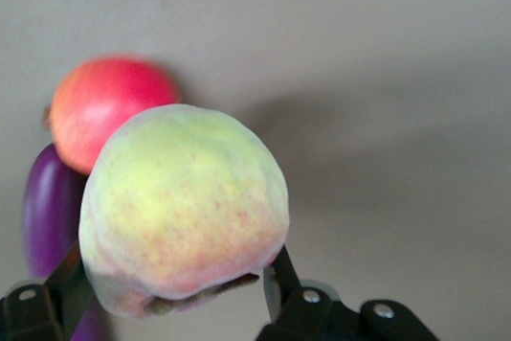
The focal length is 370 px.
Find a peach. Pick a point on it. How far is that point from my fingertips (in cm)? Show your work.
Where the fingertips would meet: at (182, 255), depth ≈ 16.4 cm
Peach: at (184, 205), depth ≈ 10.8 cm
Ahead = object depth − fingertip depth = 10.8 − 16.4 = -5.6 cm
Right of the fingertips ≈ 0.4 cm
Down from the fingertips ≈ -3.5 cm
Total distance = √(ahead² + right² + down²) = √((-5.6)² + 0.4² + (-3.5)²) = 6.6 cm
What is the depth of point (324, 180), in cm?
27.5
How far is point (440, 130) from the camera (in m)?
0.263
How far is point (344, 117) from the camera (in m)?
0.266
